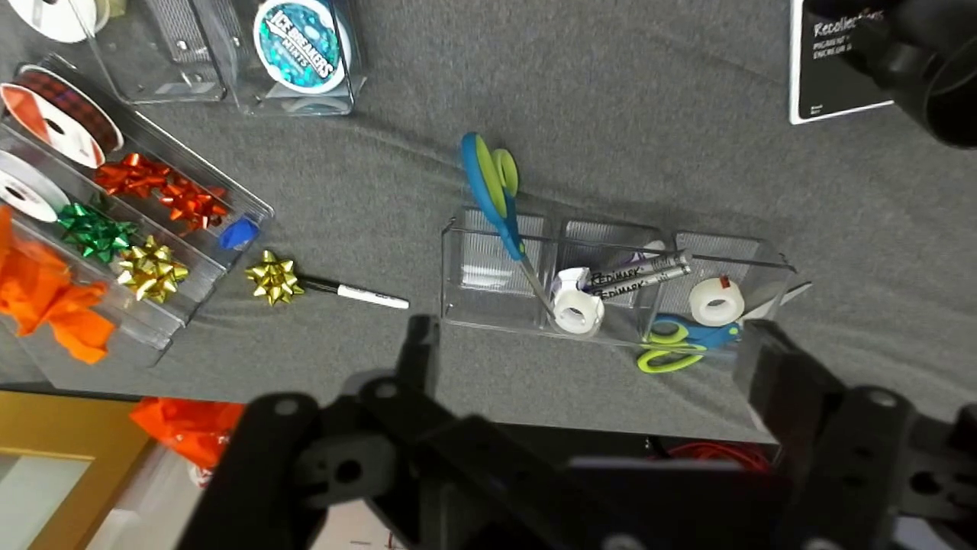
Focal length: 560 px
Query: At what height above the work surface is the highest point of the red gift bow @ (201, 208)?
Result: ~4.5 centimeters
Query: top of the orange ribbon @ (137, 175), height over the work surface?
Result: ~4.6 centimeters
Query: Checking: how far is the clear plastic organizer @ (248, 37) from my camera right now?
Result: ~46.0 centimeters
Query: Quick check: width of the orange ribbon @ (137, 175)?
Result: ~4.2 centimeters
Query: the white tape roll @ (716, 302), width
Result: ~5.7 centimeters
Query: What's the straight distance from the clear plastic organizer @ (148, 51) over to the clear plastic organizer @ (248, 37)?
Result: ~12.8 centimeters
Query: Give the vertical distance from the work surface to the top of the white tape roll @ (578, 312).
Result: ~6.1 centimeters
